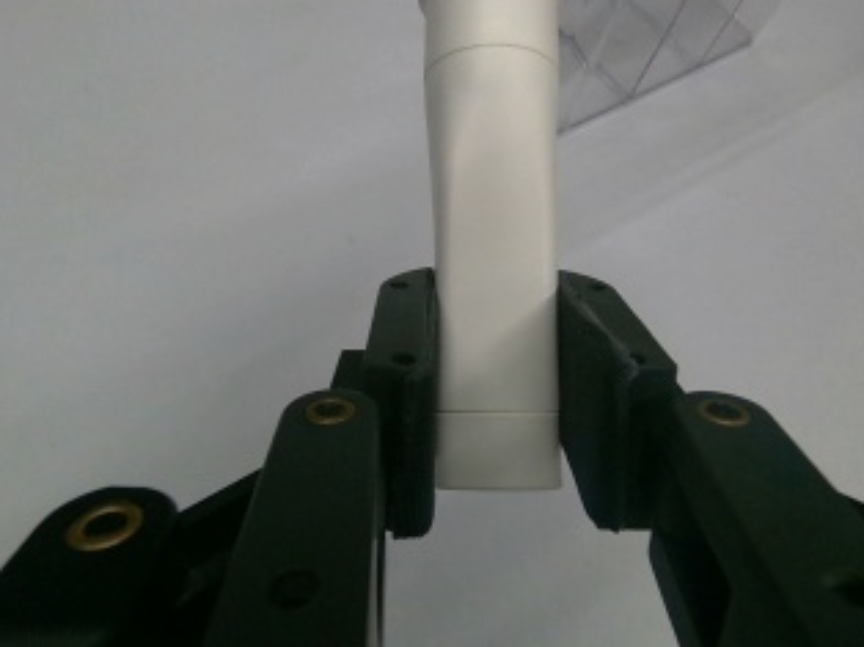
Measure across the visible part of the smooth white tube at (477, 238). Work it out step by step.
Physical span ≈ 1.7 cm
Edge pixels: (436, 238), (554, 238)
Apparent span = 554 − 436 = 118 px
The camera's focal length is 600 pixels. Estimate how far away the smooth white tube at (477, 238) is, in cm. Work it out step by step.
Distance from the camera = focal length × physical span / apparent span = 600 × 1.7 / 118 = 8.6 cm
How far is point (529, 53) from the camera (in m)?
0.09
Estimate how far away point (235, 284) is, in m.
0.17
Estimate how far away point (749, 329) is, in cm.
19.6
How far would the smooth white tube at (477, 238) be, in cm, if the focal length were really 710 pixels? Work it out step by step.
Distance from the camera = focal length × physical span / apparent span = 710 × 1.7 / 118 = 10.2 cm
